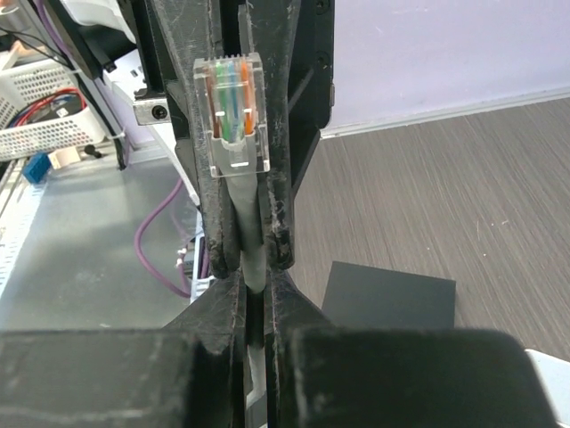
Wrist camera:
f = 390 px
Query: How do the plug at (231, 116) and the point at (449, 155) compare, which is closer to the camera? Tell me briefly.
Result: The plug at (231, 116), by the look of it.
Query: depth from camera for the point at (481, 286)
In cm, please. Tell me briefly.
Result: About 51.4 cm from the camera.
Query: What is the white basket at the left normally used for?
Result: Storing and carrying small items
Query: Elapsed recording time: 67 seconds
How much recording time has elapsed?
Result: The elapsed recording time is 67 seconds.
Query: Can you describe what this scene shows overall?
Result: Dark gripper jaws are in the foreground, with a cable and its clear connector held between them. Behind them are a grey work surface with other cables and a white basket, a grey floor and a pale wall. A dark flat object lies further back.
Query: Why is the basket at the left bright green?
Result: It isn't green; it's white.
